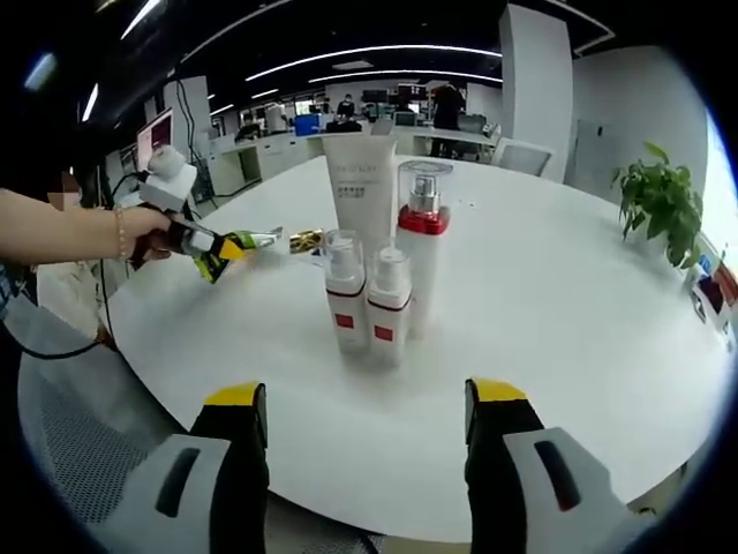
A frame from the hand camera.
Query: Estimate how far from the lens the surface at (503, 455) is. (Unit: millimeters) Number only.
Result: 52
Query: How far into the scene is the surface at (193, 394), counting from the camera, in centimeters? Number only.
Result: 19.3
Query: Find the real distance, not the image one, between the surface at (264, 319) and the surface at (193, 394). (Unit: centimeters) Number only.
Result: 13.1
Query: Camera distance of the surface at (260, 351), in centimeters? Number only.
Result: 24.3
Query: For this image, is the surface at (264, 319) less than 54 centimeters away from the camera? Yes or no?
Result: yes
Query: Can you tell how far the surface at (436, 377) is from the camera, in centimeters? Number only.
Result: 21.0
